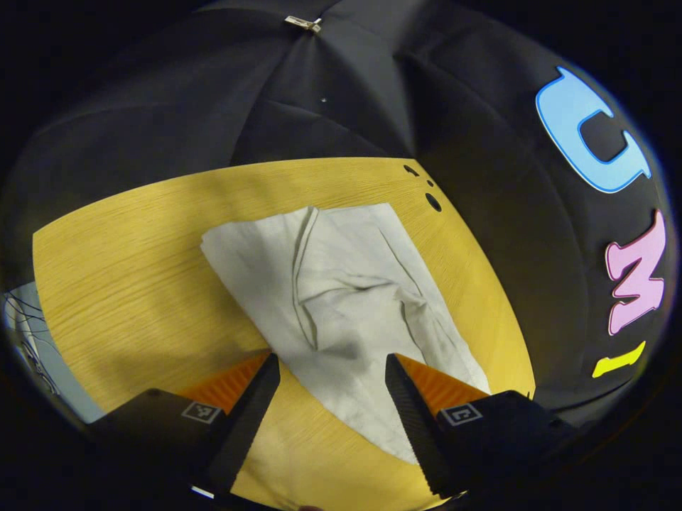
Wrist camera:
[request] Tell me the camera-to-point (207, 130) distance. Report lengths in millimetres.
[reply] Approx. 396 mm
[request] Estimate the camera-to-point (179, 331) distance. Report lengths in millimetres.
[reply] Approx. 98 mm
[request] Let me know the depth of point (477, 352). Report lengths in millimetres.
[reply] Approx. 303 mm
